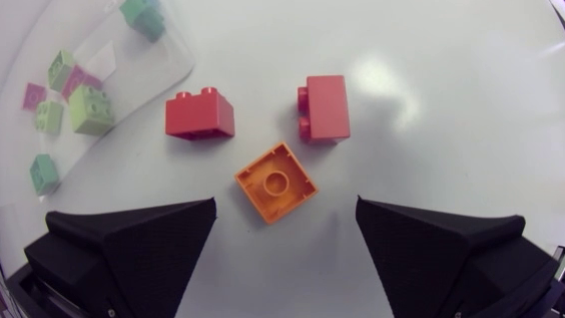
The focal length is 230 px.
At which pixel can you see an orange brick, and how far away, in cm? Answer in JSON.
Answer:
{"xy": [277, 183], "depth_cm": 11.9}

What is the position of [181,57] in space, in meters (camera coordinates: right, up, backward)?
(-0.074, 0.073, -0.143)

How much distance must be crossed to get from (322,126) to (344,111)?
1.3cm

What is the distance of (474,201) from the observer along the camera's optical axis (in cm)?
12.8

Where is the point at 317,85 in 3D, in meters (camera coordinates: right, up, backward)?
(0.017, 0.036, -0.106)

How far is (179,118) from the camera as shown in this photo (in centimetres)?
10.9

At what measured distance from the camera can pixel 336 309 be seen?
0.132 m

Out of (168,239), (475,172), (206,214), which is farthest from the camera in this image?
(475,172)

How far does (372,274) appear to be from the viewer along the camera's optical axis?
0.131 m

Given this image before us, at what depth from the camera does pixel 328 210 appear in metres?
0.134

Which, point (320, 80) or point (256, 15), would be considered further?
point (256, 15)

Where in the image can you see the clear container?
(164, 56)

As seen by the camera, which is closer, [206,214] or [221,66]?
[206,214]

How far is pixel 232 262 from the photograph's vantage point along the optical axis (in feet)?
0.448

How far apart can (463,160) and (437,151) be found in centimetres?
2.8

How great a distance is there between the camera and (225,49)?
14.1 cm

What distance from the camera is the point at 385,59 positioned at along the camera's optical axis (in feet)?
0.442

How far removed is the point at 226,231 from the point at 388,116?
0.416ft

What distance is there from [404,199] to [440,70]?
101 millimetres
